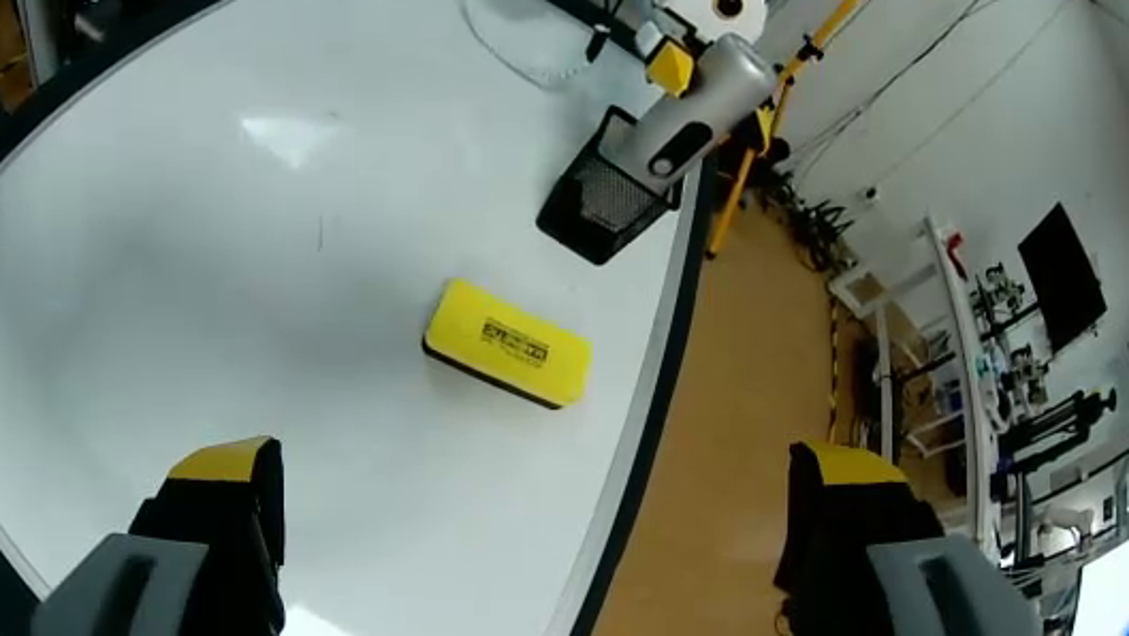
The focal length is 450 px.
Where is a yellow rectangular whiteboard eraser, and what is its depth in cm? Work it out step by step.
Location: (485, 338)
Endpoints: (436, 313), (584, 385)
Apparent size = √((584 - 436)² + (385 - 313)²) = 165 px
True size ≈ 10.7 cm
Distance = focal length · true size / apparent size = 450 · 10.7 / 165 = 29.2 cm
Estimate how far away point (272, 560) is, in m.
0.06
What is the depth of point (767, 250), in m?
2.01
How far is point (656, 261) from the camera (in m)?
0.42
